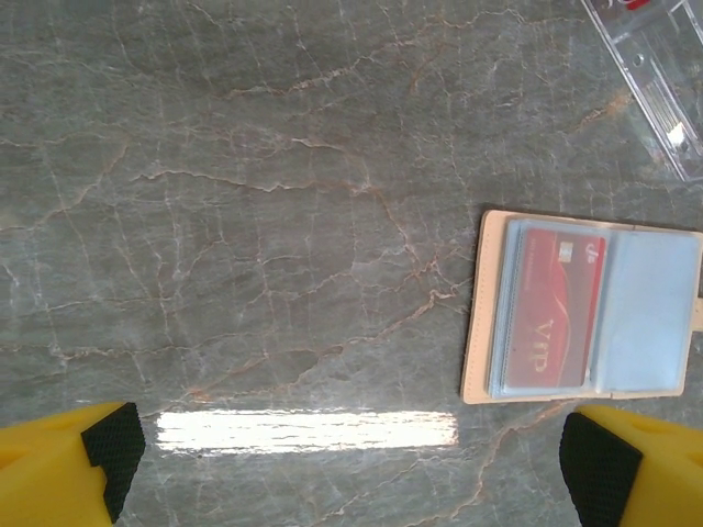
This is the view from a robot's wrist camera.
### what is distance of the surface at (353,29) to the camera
Somewhere near 7.8 inches.

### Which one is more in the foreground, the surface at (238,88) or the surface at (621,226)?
The surface at (238,88) is closest.

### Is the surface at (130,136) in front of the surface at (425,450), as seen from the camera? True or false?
true

